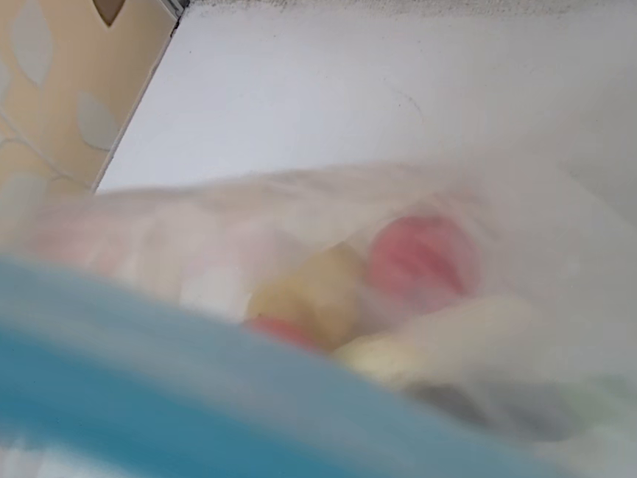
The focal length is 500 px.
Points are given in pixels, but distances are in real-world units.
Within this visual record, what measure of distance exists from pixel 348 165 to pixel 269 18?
0.648 ft

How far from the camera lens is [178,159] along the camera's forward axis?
0.466 meters

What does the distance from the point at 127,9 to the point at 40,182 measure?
0.220 metres

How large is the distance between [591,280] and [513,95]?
0.128 metres

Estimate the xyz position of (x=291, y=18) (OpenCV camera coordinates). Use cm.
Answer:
(-2.7, -19.8, 47.3)

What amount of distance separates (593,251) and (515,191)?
0.178 feet

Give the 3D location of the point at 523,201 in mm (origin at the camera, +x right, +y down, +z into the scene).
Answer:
(123, -22, 319)

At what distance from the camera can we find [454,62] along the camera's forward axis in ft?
1.240

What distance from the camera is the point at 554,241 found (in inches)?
11.94

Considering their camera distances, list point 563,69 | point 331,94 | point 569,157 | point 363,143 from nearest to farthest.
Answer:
1. point 569,157
2. point 563,69
3. point 363,143
4. point 331,94

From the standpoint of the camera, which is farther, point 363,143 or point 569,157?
point 363,143

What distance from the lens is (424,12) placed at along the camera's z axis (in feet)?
1.336

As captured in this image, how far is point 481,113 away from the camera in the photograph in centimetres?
35.3

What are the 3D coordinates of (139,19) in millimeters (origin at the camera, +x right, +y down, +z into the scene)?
(-222, -254, 587)

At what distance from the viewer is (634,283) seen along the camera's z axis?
0.280 meters

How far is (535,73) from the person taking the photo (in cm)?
34.8

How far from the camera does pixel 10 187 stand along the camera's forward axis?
0.497 meters

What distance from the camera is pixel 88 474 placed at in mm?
376

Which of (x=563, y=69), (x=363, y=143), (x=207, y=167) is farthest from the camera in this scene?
(x=207, y=167)

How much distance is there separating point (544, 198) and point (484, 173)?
39 millimetres

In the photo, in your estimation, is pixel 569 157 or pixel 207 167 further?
pixel 207 167

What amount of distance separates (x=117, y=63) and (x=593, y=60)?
1.604 feet

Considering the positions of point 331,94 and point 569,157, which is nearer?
point 569,157
